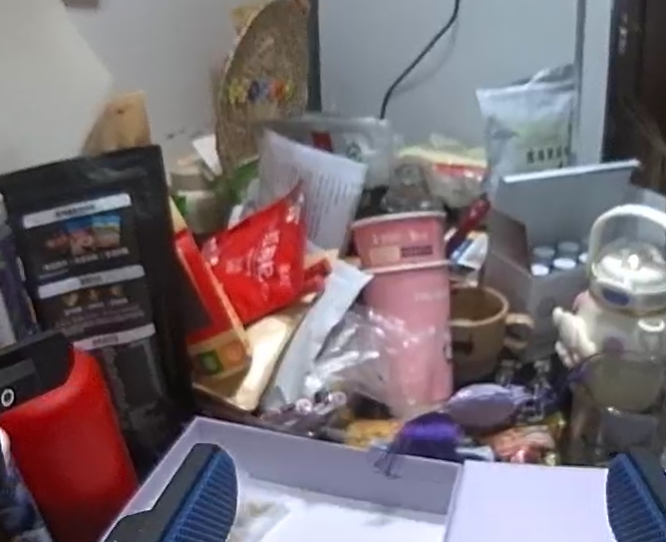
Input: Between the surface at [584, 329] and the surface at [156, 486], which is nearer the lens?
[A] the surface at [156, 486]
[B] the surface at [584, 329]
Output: [A] the surface at [156, 486]
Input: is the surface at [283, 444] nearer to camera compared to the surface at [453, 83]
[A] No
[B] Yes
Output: [B] Yes
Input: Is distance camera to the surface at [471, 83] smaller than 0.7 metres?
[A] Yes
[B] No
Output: [B] No
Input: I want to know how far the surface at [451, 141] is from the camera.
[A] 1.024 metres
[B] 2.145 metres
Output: [A] 1.024 metres
